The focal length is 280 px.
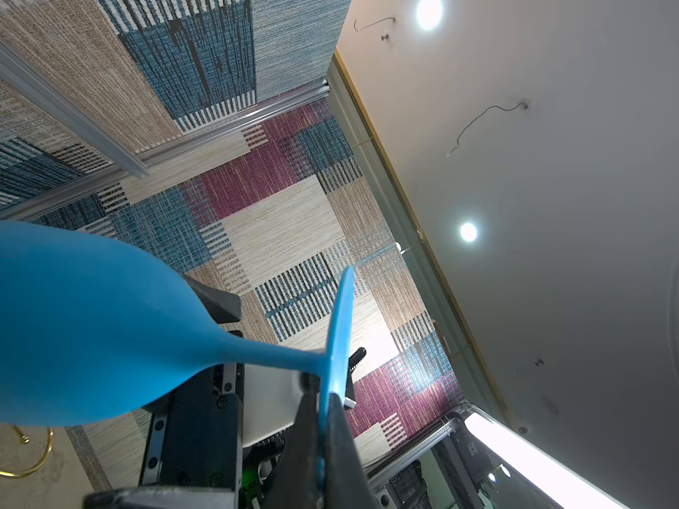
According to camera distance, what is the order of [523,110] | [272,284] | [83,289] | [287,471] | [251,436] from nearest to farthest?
[287,471] → [83,289] → [251,436] → [272,284] → [523,110]

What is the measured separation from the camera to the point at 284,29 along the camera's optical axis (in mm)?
569

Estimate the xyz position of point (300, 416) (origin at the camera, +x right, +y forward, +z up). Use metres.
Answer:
(-0.011, 0.081, -0.043)

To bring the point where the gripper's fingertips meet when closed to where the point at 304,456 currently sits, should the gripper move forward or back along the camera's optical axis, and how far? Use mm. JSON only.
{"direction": "back", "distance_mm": 29}

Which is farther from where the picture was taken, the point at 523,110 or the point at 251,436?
the point at 523,110

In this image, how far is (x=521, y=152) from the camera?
1.652 metres

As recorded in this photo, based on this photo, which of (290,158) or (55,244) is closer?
(55,244)

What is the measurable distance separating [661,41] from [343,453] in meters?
1.676

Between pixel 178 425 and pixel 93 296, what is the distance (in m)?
0.144

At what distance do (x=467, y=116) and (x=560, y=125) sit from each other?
0.540 m

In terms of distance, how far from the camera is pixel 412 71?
204.8 cm

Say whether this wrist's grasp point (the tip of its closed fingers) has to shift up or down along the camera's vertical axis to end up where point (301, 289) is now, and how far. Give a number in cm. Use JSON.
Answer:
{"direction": "down", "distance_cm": 4.4}

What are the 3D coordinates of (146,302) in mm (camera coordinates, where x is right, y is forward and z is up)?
(-69, 98, -16)

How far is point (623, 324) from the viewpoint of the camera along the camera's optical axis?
162.0cm

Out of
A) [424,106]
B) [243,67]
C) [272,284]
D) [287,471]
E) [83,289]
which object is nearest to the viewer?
[287,471]

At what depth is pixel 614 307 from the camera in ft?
5.322

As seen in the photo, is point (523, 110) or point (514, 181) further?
point (514, 181)

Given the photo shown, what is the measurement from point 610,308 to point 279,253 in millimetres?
1867

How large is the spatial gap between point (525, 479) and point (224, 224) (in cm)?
87.3

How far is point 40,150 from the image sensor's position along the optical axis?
54.9cm

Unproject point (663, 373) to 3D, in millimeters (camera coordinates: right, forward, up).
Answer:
(1660, 1571, -572)

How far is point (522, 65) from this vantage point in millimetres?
1450

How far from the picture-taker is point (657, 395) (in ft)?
5.410

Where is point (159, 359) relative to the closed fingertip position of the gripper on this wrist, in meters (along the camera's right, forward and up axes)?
(-0.058, 0.001, 0.014)

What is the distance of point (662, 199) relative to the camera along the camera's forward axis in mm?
1248

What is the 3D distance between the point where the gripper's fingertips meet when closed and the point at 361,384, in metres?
0.821

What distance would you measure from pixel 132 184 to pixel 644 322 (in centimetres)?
229.9
